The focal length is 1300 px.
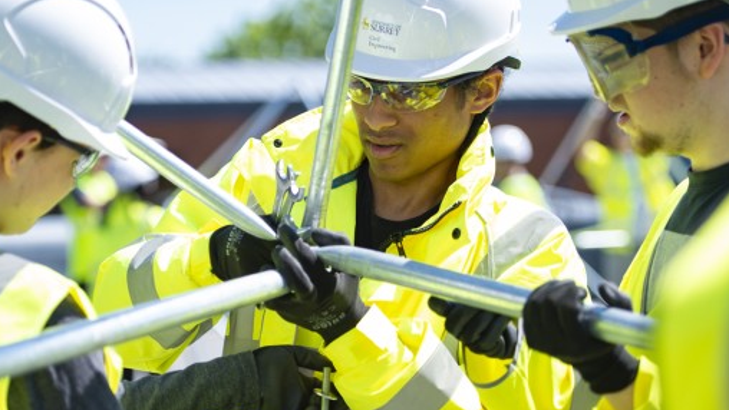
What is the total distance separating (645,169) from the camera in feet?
37.4

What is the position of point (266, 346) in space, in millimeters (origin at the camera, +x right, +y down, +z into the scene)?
(-221, 319, 2931)

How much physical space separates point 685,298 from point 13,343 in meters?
1.00

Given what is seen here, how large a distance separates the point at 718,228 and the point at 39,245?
1299 centimetres

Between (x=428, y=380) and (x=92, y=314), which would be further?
(x=428, y=380)

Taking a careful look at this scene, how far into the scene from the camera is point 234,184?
309 cm

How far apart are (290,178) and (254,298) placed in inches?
18.2

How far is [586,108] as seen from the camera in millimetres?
18853

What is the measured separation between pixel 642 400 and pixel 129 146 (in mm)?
1048

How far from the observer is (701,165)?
2.64m

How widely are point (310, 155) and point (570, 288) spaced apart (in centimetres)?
110

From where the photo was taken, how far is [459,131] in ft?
10.5

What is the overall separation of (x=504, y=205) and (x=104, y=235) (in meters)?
8.03

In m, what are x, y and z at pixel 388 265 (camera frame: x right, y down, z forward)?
(0.04, 0.11, 2.36)

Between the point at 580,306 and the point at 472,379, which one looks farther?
the point at 472,379

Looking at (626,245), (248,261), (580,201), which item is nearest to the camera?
(248,261)

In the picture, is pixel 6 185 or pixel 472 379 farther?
pixel 472 379

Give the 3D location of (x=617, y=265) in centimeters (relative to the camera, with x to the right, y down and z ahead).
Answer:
(171, 41, 884)

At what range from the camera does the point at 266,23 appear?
59711 mm

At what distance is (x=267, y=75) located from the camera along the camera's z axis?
60.6 ft

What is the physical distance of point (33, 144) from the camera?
82.4 inches

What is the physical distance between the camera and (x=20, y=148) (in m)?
2.08

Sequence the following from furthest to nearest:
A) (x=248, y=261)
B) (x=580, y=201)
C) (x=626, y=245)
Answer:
(x=580, y=201), (x=626, y=245), (x=248, y=261)
